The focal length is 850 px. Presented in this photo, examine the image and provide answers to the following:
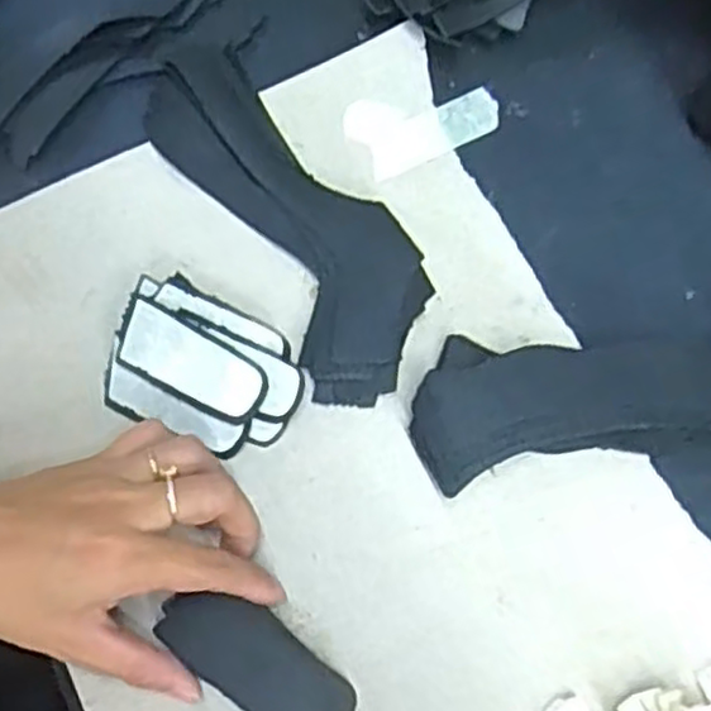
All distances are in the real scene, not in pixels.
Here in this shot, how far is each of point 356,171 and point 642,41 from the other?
159mm

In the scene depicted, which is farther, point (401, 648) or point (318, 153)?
point (318, 153)

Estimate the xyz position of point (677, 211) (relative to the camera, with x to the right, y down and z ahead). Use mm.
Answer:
(154, -69, 441)

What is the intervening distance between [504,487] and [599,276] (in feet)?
0.38

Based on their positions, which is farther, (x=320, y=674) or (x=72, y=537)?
(x=320, y=674)

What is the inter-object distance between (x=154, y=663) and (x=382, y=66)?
30.6 centimetres

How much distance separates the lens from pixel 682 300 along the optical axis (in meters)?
0.42

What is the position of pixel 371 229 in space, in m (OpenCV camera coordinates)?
(0.006, -0.059, 0.411)

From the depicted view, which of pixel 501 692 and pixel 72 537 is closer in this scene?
pixel 72 537

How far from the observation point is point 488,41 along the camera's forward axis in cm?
44.2

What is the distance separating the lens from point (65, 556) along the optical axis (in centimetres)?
30.7

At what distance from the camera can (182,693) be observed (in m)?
0.34

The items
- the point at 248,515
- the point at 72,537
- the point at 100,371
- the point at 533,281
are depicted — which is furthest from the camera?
the point at 533,281

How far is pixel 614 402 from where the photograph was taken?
1.216 feet

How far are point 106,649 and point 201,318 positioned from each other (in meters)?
0.15

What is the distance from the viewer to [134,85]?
0.43 metres

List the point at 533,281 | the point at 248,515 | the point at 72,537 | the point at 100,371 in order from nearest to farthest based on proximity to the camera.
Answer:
the point at 72,537
the point at 248,515
the point at 100,371
the point at 533,281

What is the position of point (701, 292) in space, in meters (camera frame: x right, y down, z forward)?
(0.159, -0.029, 0.425)

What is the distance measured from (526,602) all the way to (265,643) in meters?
0.11

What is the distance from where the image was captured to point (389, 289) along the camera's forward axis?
400 mm

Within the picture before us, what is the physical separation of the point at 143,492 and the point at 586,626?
0.639 ft

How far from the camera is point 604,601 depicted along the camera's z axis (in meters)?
0.38

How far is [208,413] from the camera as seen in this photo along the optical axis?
0.38m
